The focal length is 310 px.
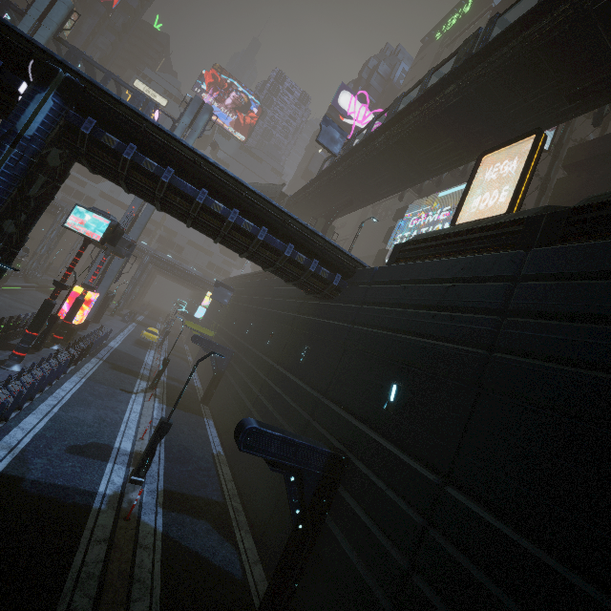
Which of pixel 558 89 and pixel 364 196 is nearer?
pixel 558 89

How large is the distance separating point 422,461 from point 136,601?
25.8 ft

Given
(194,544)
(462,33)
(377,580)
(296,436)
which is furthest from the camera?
(462,33)

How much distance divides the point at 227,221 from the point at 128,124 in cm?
443

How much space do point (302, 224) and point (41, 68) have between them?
9733 mm

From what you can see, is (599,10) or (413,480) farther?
(599,10)

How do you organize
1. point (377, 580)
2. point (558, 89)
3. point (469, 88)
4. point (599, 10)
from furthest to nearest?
1. point (469, 88)
2. point (558, 89)
3. point (599, 10)
4. point (377, 580)

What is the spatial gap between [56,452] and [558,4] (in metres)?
26.1

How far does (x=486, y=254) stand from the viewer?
8672mm

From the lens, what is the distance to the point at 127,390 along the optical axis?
66.8ft

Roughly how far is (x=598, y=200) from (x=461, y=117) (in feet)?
43.9

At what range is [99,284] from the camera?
32.4 meters

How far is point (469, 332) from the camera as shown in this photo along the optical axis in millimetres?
7922

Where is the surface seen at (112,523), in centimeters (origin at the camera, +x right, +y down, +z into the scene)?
(-599, 676, 946)

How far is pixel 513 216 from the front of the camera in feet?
30.8

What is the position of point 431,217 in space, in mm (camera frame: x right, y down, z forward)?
(12065, -8487, 29359)

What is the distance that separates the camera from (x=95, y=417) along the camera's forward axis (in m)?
15.1

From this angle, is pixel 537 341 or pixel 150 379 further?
pixel 150 379

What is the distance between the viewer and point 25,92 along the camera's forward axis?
376 inches

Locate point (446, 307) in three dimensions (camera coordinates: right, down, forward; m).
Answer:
(4.15, 0.07, 9.01)

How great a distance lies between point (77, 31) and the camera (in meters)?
75.6

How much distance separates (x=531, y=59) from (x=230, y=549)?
2340cm

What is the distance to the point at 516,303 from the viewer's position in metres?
7.24
